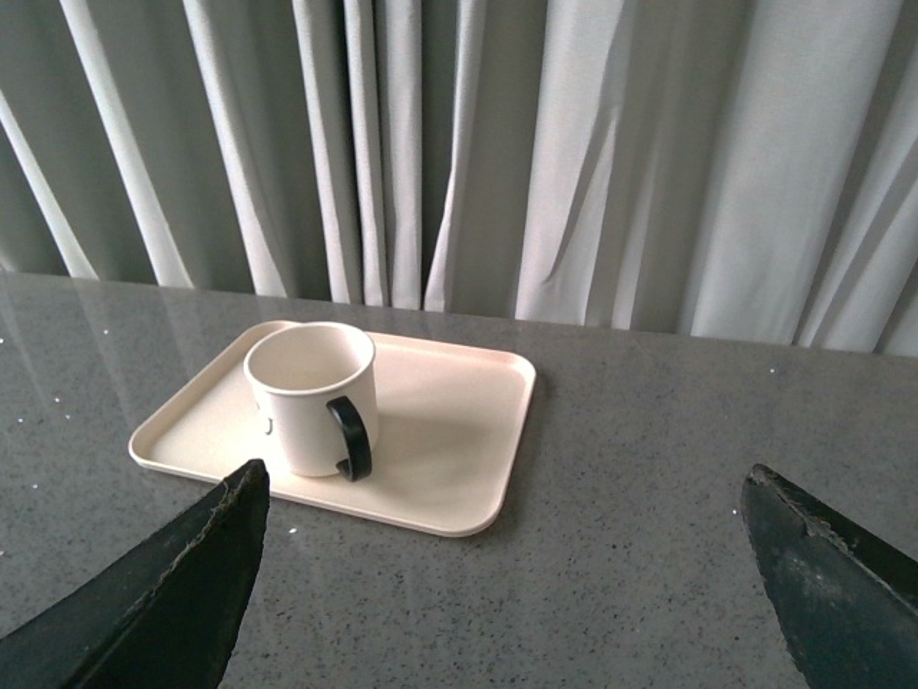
1. What is the lateral distance, with direction, from the gripper tips to the plate at 446,432? [millimeters]
20 mm left, roughly.
2. How far to go forward till I'm level with the plate at 446,432? [millimeters]
About 303 mm.
